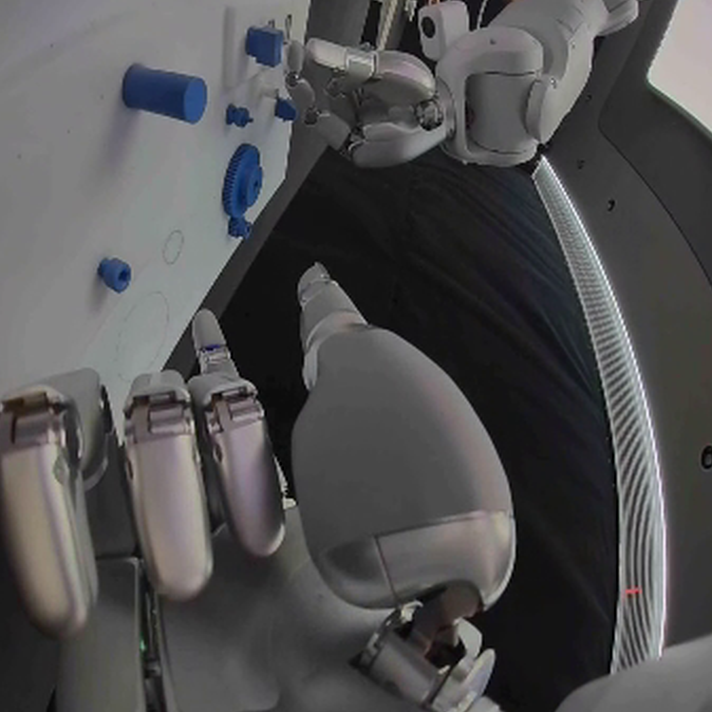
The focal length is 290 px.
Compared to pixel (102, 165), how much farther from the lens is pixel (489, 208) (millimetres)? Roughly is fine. Around 1456 mm
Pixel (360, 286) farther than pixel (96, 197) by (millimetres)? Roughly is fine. Around 772 mm
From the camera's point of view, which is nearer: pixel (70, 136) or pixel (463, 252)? Pixel (70, 136)
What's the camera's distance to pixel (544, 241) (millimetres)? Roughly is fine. Around 1744 mm
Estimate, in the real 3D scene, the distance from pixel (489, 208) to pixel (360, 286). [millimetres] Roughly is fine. Around 1168 mm
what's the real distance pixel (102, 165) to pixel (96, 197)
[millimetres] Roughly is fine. Around 12 mm
